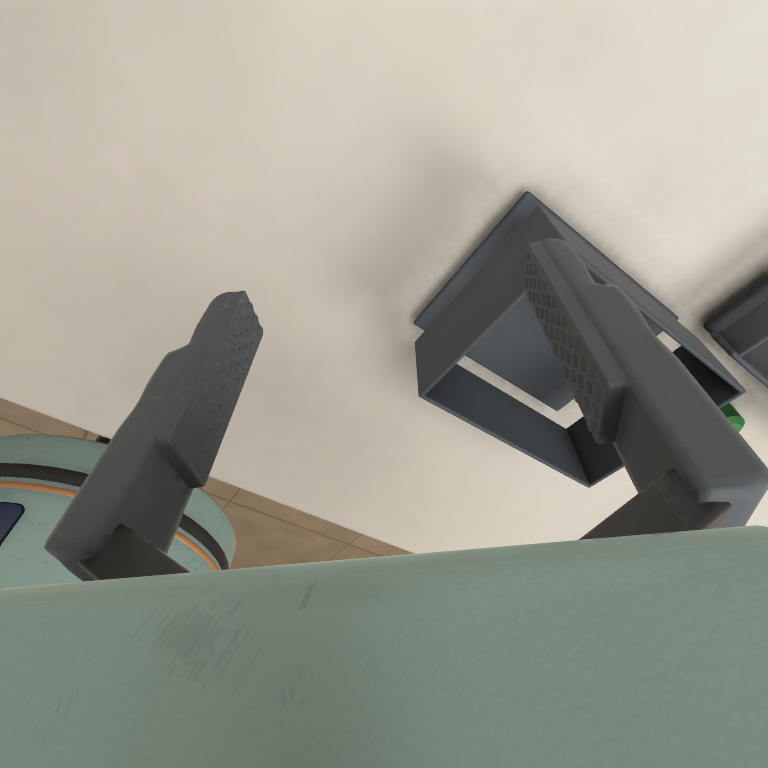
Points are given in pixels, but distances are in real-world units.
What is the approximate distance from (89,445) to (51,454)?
3.2cm

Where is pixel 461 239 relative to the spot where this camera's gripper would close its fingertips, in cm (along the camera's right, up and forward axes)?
(4.9, 6.4, 14.9)

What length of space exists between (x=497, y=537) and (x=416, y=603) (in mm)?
508

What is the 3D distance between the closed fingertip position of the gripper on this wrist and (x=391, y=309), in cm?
18.4

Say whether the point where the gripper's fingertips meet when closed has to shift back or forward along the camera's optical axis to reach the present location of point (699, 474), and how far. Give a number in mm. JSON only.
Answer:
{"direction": "back", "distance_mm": 73}

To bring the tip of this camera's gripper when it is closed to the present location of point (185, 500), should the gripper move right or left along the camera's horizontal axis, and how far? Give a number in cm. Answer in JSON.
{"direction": "left", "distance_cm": 4.3}

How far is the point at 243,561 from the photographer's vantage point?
6.753ft

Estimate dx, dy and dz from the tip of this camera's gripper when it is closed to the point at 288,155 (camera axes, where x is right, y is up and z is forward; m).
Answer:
(-0.054, 0.101, 0.119)

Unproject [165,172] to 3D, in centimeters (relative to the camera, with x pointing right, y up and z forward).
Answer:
(-12.6, 12.2, 25.7)

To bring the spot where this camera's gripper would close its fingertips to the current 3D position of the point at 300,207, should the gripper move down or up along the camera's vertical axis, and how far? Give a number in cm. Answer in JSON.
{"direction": "up", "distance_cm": 7.9}

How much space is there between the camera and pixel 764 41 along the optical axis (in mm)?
216

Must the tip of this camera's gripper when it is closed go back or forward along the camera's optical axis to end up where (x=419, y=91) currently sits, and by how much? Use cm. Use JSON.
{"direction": "forward", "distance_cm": 9.8}

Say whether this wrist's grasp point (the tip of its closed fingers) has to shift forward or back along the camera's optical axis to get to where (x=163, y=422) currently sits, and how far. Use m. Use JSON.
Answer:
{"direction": "back", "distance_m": 0.041}

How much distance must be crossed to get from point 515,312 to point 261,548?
1.954 m

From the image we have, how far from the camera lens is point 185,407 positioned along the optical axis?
9.3 centimetres

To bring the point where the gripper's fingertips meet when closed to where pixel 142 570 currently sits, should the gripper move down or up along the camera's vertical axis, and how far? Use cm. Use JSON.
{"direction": "down", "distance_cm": 5.6}

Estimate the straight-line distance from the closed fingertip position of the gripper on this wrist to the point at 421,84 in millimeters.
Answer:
160

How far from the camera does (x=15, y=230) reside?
28.0 cm

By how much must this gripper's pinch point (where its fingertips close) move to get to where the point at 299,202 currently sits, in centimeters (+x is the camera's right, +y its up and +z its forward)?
(-5.1, 8.1, 13.5)

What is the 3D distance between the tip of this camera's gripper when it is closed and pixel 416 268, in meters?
0.170
